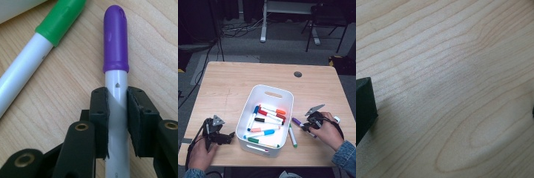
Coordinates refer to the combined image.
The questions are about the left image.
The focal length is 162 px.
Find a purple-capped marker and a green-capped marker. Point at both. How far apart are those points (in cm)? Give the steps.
Purple-capped marker: pixel (115, 44), depth ≈ 8.6 cm
Green-capped marker: pixel (21, 70), depth ≈ 10.4 cm
Offset across the image ≈ 6.1 cm
Depth offset = 10.4 - 8.6 = 1.8 cm
Distance = √(offset across the image² + depth offset²) = √(6.1² + 1.8²) = 6.4 cm
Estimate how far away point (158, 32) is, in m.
0.119
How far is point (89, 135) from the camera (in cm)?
6.3
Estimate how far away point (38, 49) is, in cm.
10.6
